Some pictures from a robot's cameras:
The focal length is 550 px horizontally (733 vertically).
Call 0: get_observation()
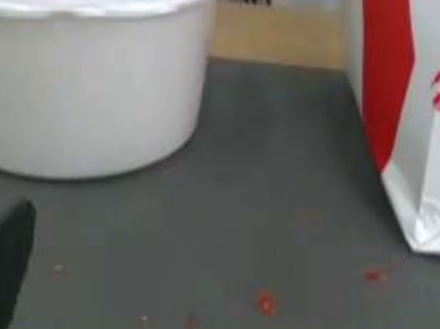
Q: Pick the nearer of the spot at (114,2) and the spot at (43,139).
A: spot at (43,139)
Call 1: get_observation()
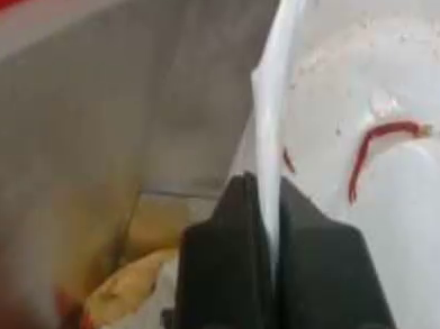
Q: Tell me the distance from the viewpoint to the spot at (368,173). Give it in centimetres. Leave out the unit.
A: 20.3
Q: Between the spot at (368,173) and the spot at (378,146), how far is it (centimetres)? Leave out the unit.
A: 0.9
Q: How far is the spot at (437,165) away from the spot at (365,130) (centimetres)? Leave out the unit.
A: 3.0
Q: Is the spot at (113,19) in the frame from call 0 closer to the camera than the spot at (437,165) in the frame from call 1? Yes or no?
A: No
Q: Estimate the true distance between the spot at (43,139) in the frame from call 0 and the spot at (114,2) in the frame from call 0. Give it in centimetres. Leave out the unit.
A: 20.4
